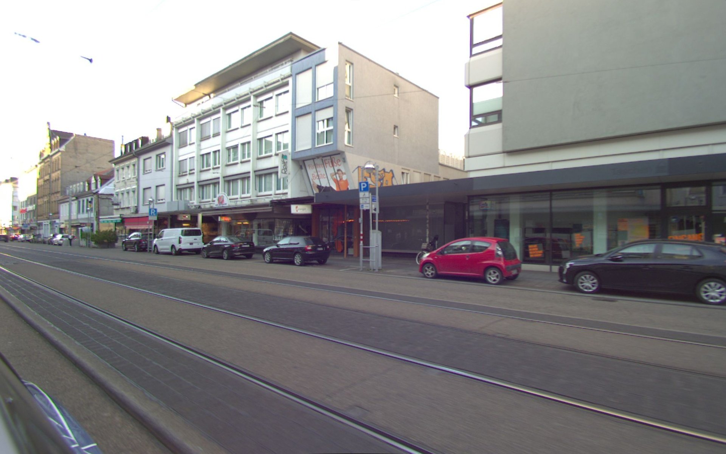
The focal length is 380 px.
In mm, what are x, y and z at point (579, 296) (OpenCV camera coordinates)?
(5726, 1769, 9744)

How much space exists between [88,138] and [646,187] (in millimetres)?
86458

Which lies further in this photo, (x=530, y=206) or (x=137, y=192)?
(x=137, y=192)

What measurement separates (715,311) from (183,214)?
3505 centimetres

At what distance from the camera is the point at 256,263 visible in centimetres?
2063

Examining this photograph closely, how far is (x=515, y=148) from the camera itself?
1547 cm

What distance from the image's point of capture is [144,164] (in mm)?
42533

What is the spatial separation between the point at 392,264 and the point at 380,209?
13.4 feet

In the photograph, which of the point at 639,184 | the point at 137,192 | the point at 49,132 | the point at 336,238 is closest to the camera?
the point at 639,184

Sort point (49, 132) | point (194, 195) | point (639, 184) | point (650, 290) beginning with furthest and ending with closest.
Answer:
point (49, 132) → point (194, 195) → point (639, 184) → point (650, 290)

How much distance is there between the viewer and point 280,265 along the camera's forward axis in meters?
19.0

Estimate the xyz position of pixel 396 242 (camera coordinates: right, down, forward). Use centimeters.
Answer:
(234, 97, 2260)

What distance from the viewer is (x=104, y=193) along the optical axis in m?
54.9

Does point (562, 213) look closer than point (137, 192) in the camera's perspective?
Yes

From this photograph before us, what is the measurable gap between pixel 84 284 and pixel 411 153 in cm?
2255

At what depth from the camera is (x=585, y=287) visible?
33.4ft

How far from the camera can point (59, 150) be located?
68.8 meters

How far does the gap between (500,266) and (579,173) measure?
4210mm

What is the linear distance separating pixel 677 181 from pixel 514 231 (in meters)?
7.51

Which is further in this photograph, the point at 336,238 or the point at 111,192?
the point at 111,192

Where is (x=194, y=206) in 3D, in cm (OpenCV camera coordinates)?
(-1460, -170, 3373)

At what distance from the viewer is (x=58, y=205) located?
69.1 m

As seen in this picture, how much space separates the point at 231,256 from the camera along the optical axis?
22273 millimetres
